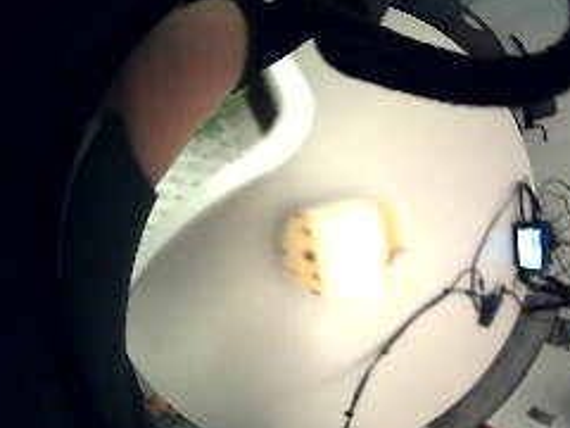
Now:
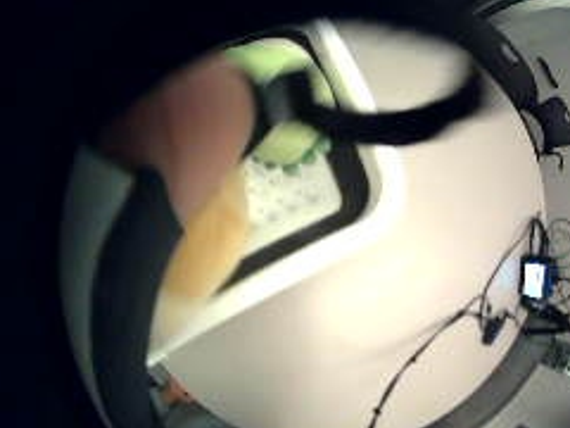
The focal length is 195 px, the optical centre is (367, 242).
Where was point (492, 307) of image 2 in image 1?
[486, 283]
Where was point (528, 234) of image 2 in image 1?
[516, 199]
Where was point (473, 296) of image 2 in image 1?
[460, 269]
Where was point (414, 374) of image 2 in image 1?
[402, 364]
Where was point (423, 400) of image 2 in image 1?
[419, 395]
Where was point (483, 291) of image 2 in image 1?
[471, 264]
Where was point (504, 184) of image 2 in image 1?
[480, 145]
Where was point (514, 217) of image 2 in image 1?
[497, 183]
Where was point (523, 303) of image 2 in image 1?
[521, 276]
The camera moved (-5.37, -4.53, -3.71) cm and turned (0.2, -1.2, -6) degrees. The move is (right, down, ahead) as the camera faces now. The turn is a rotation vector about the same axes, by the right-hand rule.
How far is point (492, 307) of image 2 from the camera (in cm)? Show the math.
Match in image 1: (486, 283)
Lens distortion: too large to triangulate
Estimated depth ~ 39.8 cm
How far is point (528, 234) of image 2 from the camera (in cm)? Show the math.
Match in image 1: (516, 199)
Lens distortion: too large to triangulate
Estimated depth ~ 43.2 cm
